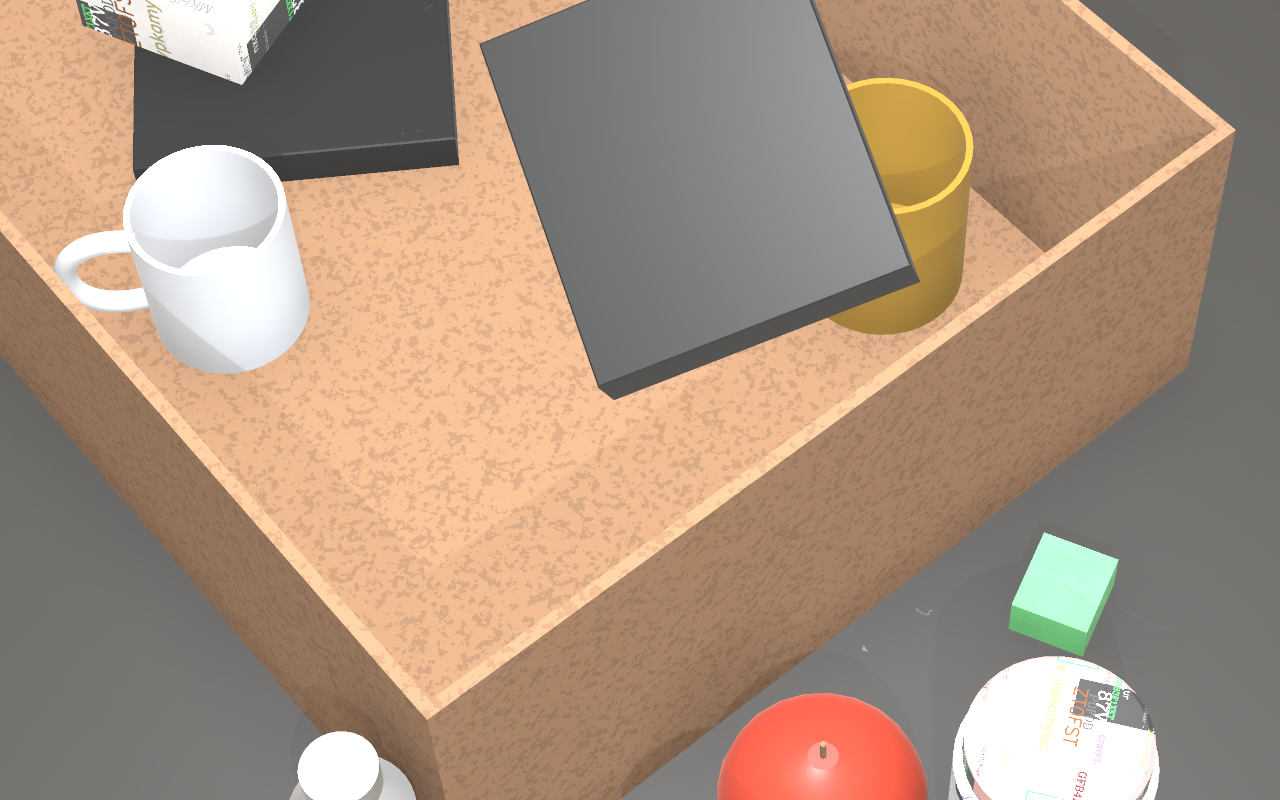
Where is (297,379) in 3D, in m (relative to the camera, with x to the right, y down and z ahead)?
(-0.154, -0.009, 1.302)

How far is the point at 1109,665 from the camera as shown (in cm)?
120.9

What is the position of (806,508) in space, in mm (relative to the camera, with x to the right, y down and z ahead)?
(64, 42, 1115)

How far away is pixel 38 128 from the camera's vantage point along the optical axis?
138.7 centimetres

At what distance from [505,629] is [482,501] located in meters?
0.07

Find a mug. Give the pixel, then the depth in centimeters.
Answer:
[205,232], 132.6 centimeters

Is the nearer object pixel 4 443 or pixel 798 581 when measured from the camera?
pixel 798 581

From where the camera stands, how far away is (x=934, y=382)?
43.91 inches

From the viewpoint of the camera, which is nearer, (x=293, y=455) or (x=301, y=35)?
(x=293, y=455)

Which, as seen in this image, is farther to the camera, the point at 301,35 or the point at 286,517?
the point at 301,35

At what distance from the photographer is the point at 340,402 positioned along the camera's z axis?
1.29 metres

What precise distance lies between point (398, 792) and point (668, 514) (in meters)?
0.22

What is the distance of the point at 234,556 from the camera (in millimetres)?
1138

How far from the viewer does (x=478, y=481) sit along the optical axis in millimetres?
1268

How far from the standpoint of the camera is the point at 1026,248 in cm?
132.3

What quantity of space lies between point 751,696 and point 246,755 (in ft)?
0.69

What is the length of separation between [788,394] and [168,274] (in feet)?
0.91

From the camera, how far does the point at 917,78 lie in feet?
4.35
